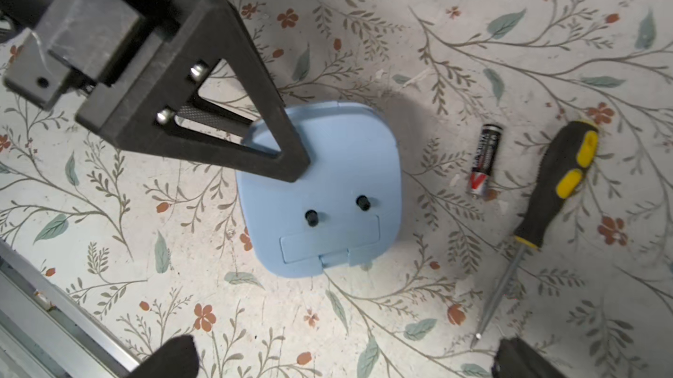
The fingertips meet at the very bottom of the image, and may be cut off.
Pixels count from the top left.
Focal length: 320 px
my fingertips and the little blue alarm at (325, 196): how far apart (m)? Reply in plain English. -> From the end effector fingertips to the little blue alarm at (325, 196) it is 0.088m.
